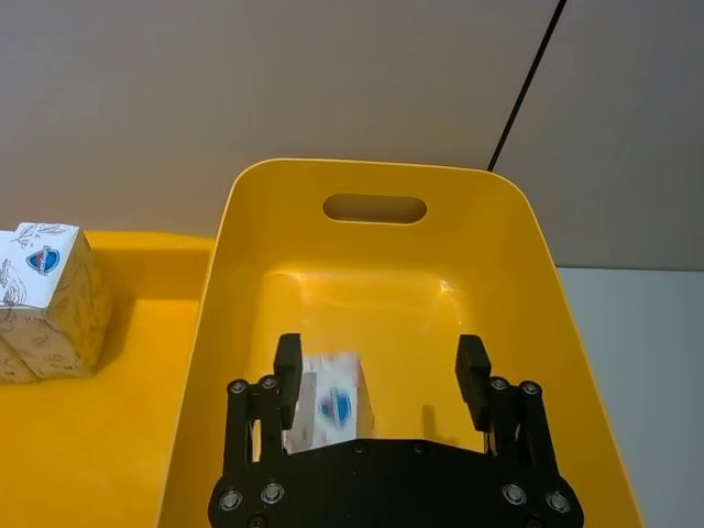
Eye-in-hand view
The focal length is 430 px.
(1) the depth at the surface at <0, 206>?
Options: 95.3 cm | 47.1 cm | 33.1 cm | 67.0 cm
Solution: 33.1 cm
(2) The surface at <56, 503> and the surface at <483, 326>: which is further from the camera?
Options: the surface at <56, 503> | the surface at <483, 326>
Solution: the surface at <483, 326>
(3) What's the distance between the surface at <56, 503> and the surface at <596, 298>?
Options: 145.3 cm | 79.7 cm | 43.7 cm | 24.0 cm
Solution: 43.7 cm
(4) Let me know the depth of the surface at <128, 42>.
Options: 39.2 cm | 23.4 cm | 65.7 cm
Solution: 23.4 cm
(5) Which is the closer of the two, the surface at <503, 419> or the surface at <358, 344>?
Options: the surface at <358, 344> | the surface at <503, 419>
Solution: the surface at <503, 419>
